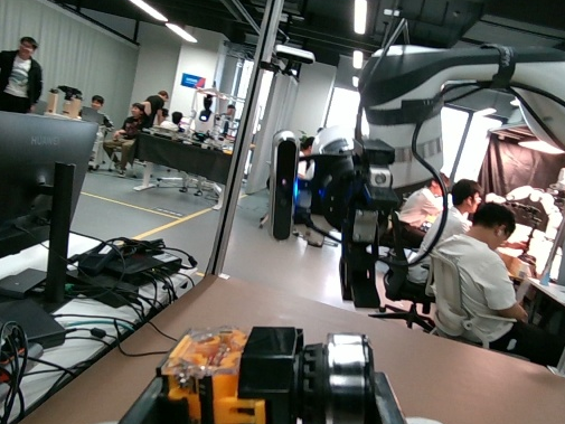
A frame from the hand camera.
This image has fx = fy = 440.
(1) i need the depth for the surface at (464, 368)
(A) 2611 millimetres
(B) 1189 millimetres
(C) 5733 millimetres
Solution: (B) 1189 millimetres
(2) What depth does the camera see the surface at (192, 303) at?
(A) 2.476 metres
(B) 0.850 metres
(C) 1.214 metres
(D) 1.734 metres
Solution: (C) 1.214 metres
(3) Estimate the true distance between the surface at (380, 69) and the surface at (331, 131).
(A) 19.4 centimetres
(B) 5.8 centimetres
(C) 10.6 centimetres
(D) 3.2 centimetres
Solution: (C) 10.6 centimetres
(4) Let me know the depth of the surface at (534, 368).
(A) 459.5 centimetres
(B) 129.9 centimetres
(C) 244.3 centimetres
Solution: (B) 129.9 centimetres
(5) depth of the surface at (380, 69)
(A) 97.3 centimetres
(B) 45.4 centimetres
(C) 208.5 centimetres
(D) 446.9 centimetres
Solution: (B) 45.4 centimetres
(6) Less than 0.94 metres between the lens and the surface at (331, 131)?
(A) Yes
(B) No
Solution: (A) Yes
